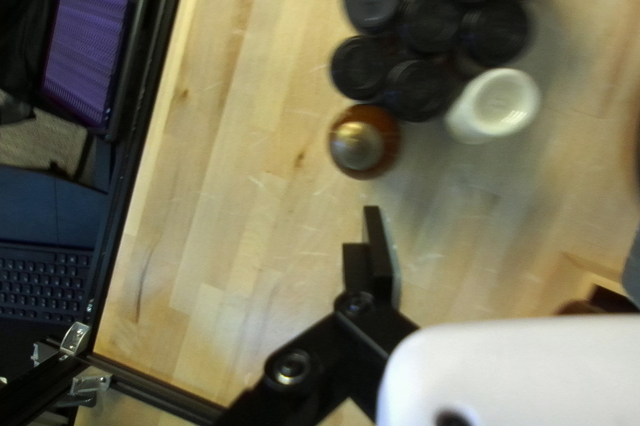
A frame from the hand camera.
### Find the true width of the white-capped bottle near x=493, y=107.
Best guess: 4.2 cm.

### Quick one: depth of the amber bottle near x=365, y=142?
About 27.7 cm from the camera.

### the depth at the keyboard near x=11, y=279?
It's about 73.4 cm away.

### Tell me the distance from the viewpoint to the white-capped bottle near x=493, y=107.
Depth: 28.2 cm.

